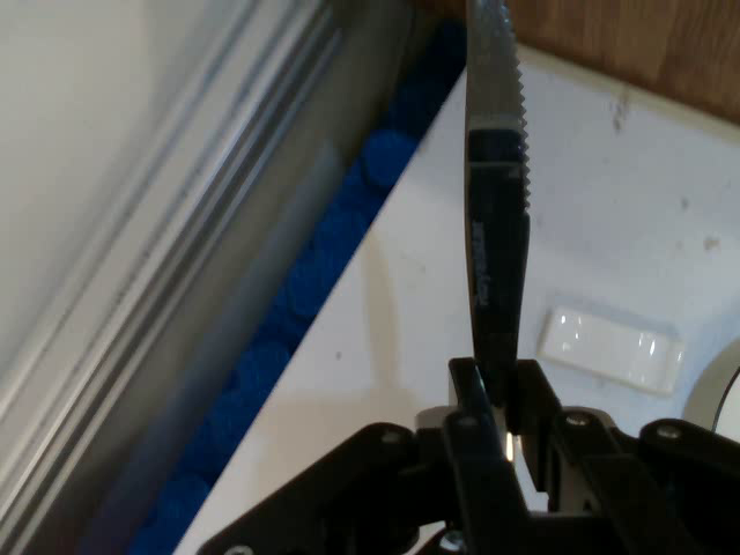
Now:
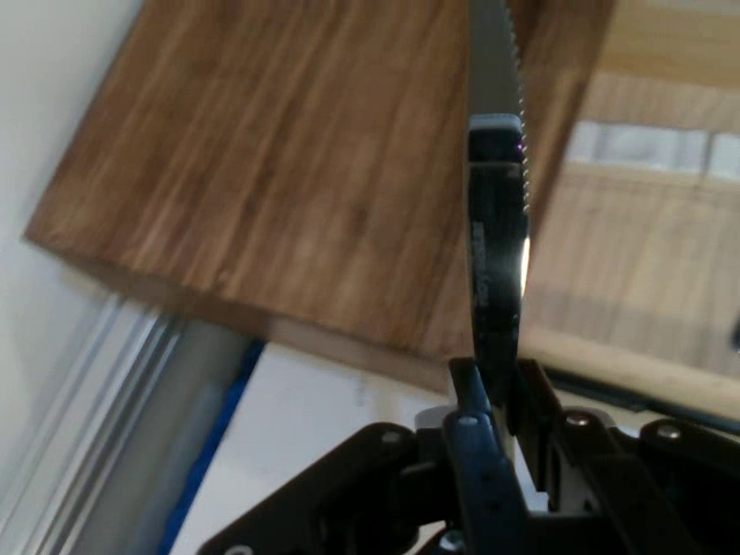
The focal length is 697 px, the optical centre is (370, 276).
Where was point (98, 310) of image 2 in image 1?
out of view
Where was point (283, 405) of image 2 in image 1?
hidden
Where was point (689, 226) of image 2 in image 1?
out of view
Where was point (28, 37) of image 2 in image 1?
out of view
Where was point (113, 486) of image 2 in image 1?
[254, 203]
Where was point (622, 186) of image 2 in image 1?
out of view
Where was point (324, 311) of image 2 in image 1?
out of view
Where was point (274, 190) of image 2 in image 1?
out of view
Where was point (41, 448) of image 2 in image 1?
[180, 132]
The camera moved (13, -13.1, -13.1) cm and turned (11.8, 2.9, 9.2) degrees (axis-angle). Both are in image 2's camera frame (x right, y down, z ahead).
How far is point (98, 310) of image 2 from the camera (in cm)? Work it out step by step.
In image 1: out of view, so can't triangulate
Depth ≈ 68.4 cm
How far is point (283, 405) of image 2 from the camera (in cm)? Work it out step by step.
In image 1: hidden, so can't triangulate
Depth ≈ 60.8 cm
